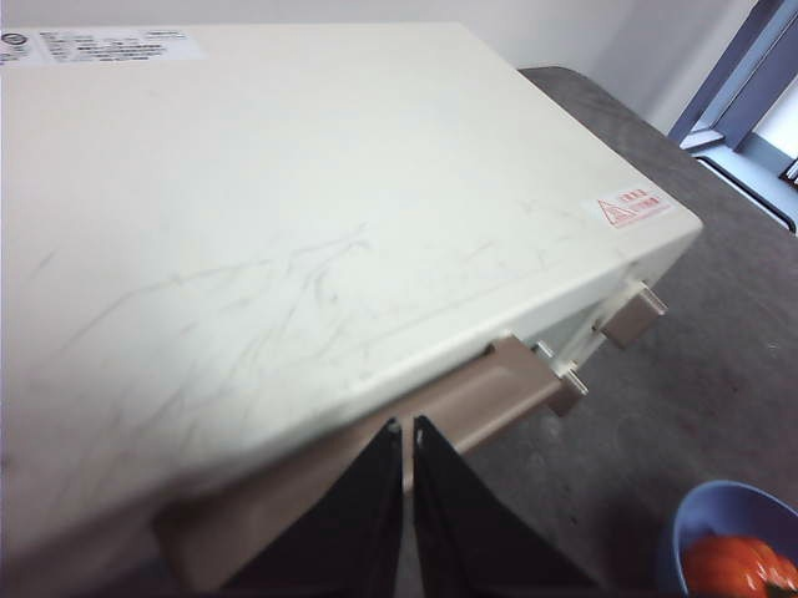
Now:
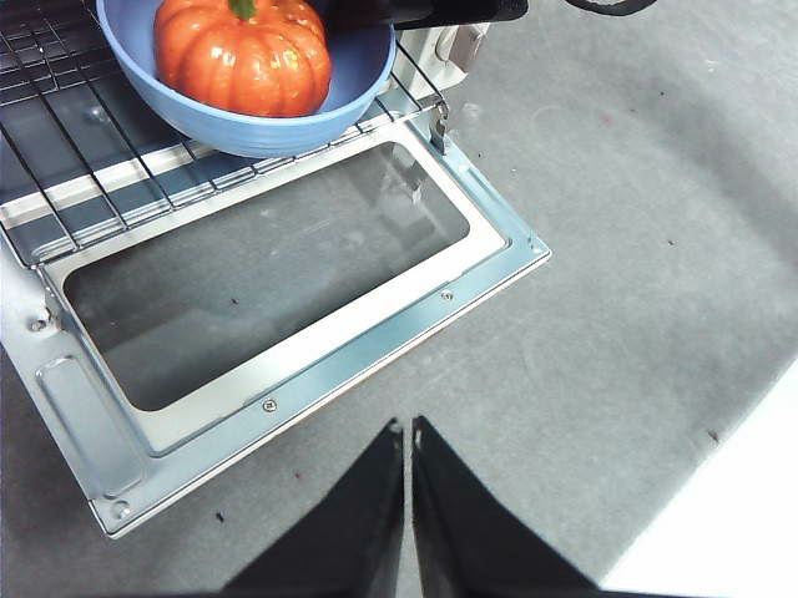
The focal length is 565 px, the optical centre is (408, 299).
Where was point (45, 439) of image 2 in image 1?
out of view
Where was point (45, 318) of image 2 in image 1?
out of view
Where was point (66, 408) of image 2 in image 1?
out of view
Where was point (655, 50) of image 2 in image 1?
[716, 336]
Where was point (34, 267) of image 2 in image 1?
out of view
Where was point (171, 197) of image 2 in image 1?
out of view
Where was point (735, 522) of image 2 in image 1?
out of view
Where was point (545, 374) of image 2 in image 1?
out of view
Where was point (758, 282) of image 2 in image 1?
out of view
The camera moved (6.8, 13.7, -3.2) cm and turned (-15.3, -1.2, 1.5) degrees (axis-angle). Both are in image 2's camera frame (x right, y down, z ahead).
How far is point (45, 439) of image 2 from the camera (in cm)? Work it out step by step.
Same point in image 1: out of view, so can't triangulate
Depth ≈ 28.6 cm
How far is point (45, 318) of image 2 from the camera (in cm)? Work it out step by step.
Same point in image 1: out of view, so can't triangulate
Depth ≈ 27.2 cm
